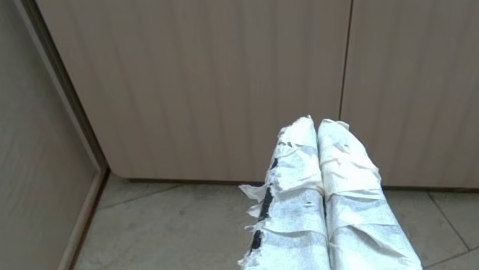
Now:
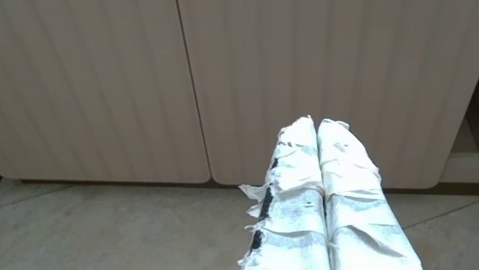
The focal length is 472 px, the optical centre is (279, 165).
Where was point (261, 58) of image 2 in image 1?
[420, 58]
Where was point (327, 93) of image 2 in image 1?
[477, 93]
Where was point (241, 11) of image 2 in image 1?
[415, 10]
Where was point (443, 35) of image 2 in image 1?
out of view
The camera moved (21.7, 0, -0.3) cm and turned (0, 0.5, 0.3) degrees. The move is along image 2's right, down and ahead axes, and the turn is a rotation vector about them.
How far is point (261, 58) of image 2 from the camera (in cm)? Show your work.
In image 1: (420, 58)
Lens distortion: small
Corrected for the turn = (420, 58) rotated by (0, -0.5, -0.3) degrees = (415, 58)
Disparity in x = 415 − 261 = 154 px
Pixels from centre = 415 − 279 = 136 px
Depth = (focal length × move right − pixels from centre × move ahead) ÷ disparity = (472 × 21.7 − 136 × (-0.3)) ÷ 154 = (10242.4 − (-40.8)) ÷ 154 = 10283.2 ÷ 154 = 66.8 cm
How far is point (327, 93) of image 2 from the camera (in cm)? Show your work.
In image 1: (477, 93)
Lens distortion: small
Corrected for the turn = (477, 93) rotated by (0, -0.5, -0.3) degrees = (472, 92)
Disparity in x = 472 − 327 = 145 px
Pixels from centre = 472 − 279 = 193 px
Depth = (focal length × move right − pixels from centre × move ahead) ÷ disparity = (472 × 21.7 − 193 × (-0.3)) ÷ 145 = (10242.4 − (-57.9)) ÷ 145 = 10300.3 ÷ 145 = 71.0 cm
